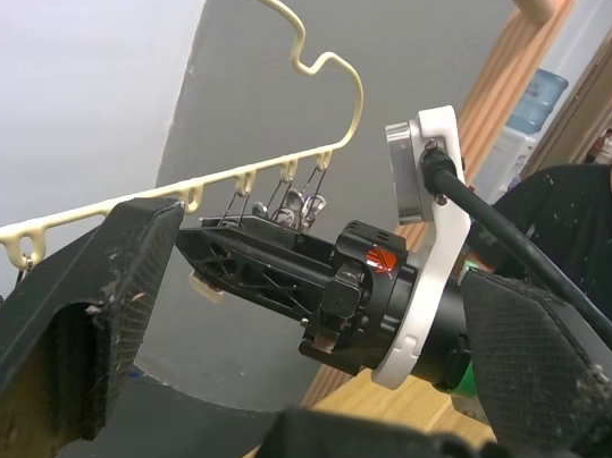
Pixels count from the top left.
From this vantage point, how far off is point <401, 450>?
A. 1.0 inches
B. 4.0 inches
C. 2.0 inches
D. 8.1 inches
C.
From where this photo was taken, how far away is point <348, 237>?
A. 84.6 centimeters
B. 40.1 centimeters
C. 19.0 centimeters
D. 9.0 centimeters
C.
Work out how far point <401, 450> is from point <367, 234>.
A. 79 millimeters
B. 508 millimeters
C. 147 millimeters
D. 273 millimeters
C.
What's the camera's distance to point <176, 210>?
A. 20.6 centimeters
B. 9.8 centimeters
B.
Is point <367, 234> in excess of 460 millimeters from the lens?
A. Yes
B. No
B.
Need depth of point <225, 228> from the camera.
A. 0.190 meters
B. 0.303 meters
A.
